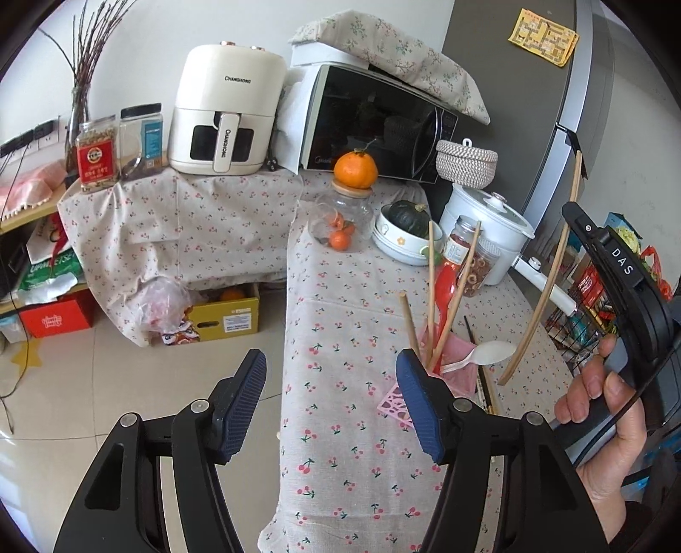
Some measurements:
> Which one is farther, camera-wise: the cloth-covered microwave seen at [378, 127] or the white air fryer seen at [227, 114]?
The cloth-covered microwave is further.
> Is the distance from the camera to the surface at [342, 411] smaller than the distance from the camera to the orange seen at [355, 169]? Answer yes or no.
yes
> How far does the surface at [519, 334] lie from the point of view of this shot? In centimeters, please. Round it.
Its depth is about 46 cm.
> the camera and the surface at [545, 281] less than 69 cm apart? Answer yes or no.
yes
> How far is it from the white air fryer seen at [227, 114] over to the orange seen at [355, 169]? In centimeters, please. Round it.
~26 cm
